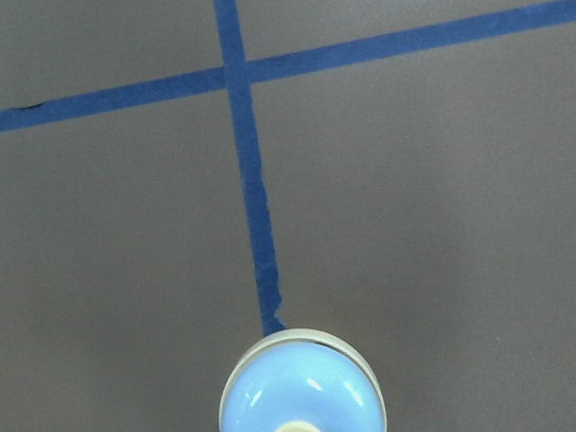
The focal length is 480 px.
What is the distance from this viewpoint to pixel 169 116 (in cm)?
21.0

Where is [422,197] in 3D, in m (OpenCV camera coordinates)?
(0.055, -0.008, 0.199)

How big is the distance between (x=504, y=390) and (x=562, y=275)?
52mm

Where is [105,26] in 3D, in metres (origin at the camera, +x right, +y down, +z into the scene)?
(-0.083, -0.086, 0.214)

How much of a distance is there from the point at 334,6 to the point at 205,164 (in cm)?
8.8

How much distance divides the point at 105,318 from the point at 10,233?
5.9 centimetres

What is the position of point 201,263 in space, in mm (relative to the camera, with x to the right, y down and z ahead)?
(-37, 21, 205)

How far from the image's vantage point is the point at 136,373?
0.671 ft

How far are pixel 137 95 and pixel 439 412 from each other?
18.6cm

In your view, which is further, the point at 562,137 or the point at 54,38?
the point at 54,38

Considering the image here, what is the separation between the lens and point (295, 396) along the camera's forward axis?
0.536 feet

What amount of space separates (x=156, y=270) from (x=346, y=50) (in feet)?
0.411

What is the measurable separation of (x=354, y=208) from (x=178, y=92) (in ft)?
0.302

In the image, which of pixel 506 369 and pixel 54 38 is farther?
pixel 54 38

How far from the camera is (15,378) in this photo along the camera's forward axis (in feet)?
0.686

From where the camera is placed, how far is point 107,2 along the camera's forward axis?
21.4 cm

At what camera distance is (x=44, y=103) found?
214 millimetres

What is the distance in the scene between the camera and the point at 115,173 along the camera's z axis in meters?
0.210

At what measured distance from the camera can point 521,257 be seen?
195 mm

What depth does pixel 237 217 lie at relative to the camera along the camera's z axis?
0.205 metres
